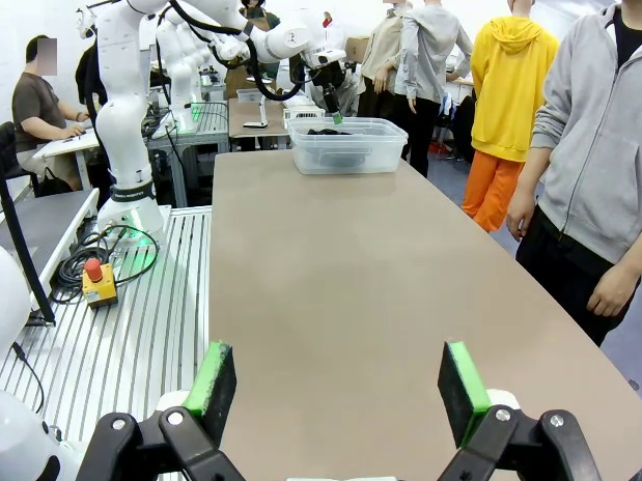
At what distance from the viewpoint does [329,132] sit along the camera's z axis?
114.7cm

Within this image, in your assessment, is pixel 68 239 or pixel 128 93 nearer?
pixel 128 93

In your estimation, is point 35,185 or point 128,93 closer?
point 128,93

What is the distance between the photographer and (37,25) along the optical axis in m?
2.545

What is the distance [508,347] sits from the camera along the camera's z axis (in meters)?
0.503

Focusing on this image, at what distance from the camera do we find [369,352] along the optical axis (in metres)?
0.497

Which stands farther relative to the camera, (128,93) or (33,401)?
(128,93)

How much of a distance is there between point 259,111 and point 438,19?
1265 millimetres

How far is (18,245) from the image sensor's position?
0.520m

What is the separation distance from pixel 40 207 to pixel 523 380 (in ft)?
4.546

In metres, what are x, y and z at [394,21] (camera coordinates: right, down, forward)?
(0.437, -1.325, 1.979)

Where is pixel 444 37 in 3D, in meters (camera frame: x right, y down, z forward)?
(0.695, -1.158, 1.853)

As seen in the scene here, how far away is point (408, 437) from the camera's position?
1.264 feet

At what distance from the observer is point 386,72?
6.793 ft

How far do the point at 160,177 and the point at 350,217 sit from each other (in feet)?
7.035

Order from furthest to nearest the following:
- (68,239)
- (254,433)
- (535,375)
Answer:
1. (68,239)
2. (535,375)
3. (254,433)

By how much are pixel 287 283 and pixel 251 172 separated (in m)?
0.502

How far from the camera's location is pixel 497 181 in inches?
74.11

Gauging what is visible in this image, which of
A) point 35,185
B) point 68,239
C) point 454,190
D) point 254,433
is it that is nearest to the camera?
point 254,433

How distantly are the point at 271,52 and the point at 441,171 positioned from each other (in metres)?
3.010

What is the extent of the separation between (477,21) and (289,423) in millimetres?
4291

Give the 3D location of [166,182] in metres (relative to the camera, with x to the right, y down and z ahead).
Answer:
(-1.115, -0.420, 2.549)

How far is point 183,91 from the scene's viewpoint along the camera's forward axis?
1.838m
